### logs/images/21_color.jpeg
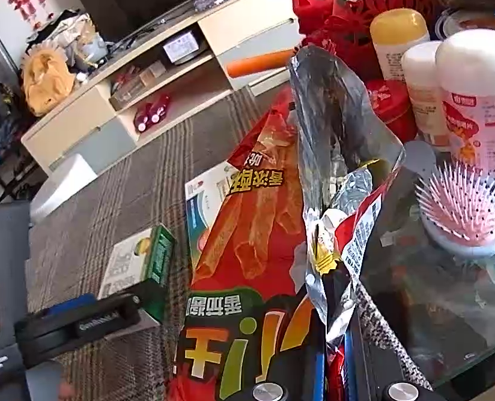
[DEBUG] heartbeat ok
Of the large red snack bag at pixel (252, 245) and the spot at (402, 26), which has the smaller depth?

The large red snack bag at pixel (252, 245)

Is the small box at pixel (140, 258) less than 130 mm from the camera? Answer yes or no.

No

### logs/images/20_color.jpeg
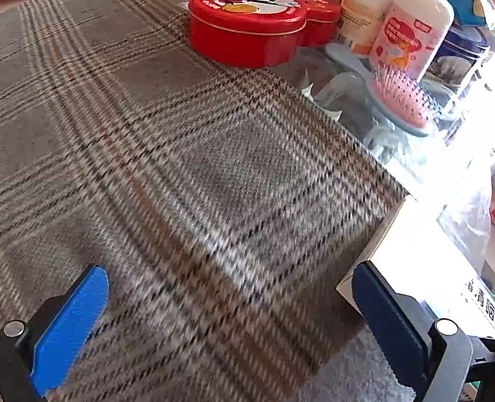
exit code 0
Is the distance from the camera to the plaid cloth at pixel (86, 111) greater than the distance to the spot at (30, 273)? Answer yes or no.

Yes

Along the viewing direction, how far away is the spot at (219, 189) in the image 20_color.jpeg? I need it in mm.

166 mm

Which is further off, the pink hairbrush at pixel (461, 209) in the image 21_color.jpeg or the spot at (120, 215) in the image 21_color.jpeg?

The spot at (120, 215) in the image 21_color.jpeg

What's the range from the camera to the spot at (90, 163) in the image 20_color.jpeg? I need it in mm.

160 mm

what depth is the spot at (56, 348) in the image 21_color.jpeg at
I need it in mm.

188 mm

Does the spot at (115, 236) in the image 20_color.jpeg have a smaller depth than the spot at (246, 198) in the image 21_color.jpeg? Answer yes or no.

Yes

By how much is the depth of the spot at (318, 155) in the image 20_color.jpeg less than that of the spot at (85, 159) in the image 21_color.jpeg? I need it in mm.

1448 mm

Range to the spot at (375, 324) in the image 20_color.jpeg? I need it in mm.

90 mm

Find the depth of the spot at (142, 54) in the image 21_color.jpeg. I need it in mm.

1572 mm

